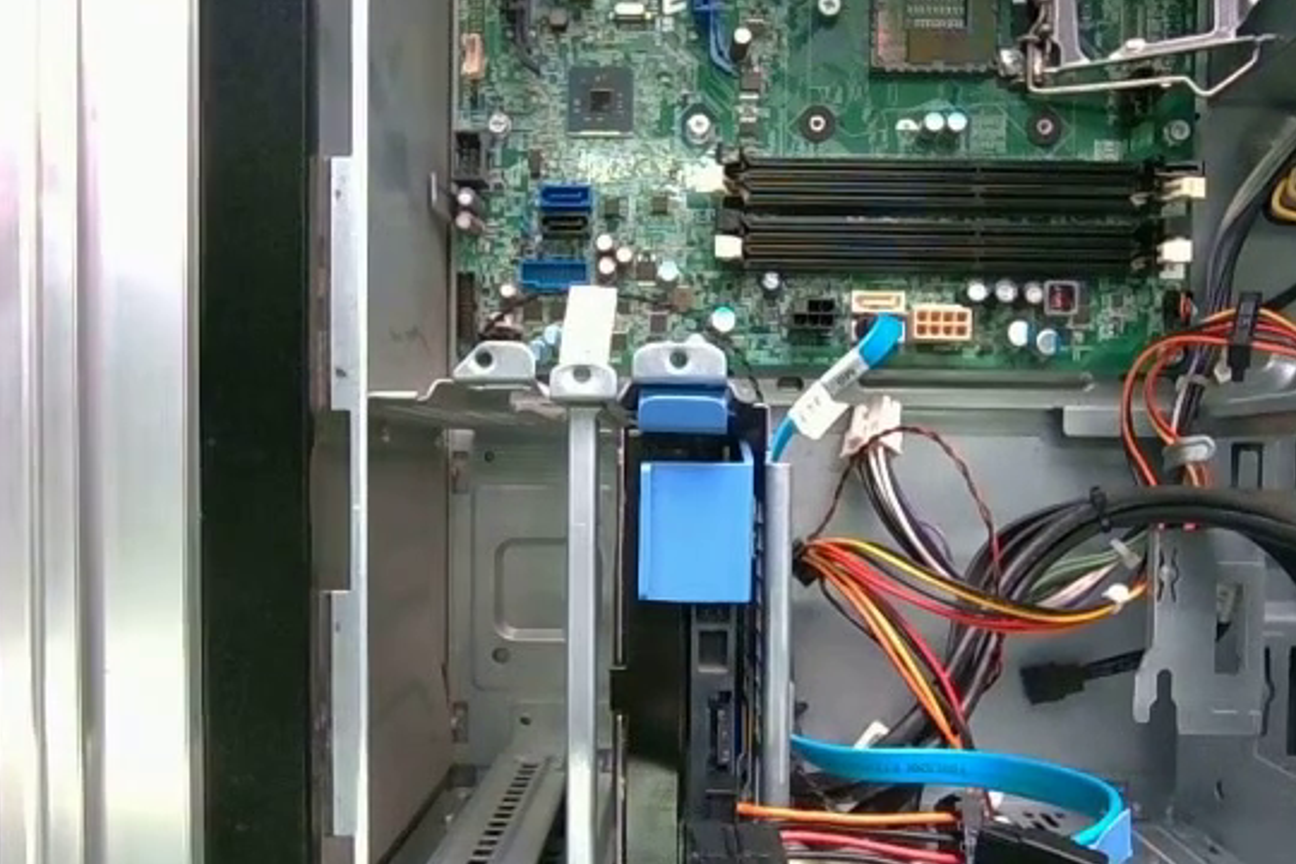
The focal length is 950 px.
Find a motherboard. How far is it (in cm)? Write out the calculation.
Location: (754, 118)
Endpoints: (454, 141), (1194, 141)
Size in pixels = 1194 - 454 = 740 px
True size ≈ 24.4 cm
Depth = focal length × true size / size in pixels = 950 × 24.4 / 740 = 31.3 cm
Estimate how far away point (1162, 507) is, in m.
0.268
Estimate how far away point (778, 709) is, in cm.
19.0
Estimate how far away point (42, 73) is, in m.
0.331
